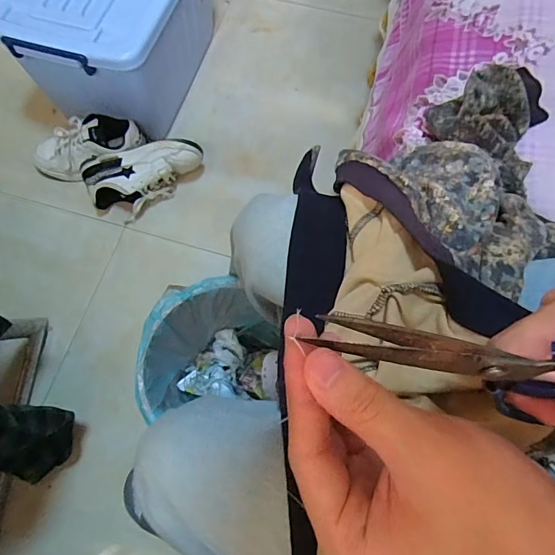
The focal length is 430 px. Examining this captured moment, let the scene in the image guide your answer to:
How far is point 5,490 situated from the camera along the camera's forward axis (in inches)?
31.26

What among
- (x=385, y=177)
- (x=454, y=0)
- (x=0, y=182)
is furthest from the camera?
(x=0, y=182)

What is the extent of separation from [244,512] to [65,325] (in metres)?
0.713

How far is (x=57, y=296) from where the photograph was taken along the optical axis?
922 millimetres

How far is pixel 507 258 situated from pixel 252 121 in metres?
0.877

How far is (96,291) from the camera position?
922 millimetres

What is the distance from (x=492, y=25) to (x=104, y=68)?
65.7 cm

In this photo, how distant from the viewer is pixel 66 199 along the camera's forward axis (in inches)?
39.60

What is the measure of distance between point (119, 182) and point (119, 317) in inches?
11.29

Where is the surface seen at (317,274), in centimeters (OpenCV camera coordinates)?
(4.3, -0.4, 46.7)

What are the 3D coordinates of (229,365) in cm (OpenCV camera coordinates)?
(-9.0, 16.3, 80.0)

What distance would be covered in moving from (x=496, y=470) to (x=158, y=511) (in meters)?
0.304

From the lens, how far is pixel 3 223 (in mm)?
995

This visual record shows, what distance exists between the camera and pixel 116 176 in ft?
3.023

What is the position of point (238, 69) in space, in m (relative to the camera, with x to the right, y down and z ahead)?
(-0.103, -0.544, 1.127)

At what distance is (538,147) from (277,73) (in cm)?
78.2

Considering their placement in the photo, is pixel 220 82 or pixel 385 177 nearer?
pixel 385 177

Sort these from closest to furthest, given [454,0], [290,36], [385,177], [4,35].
[385,177], [454,0], [4,35], [290,36]

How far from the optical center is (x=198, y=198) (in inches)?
39.51

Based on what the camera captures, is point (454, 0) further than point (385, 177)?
Yes

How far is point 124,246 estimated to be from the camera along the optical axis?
3.163 feet

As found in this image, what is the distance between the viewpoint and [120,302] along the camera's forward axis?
0.919 meters
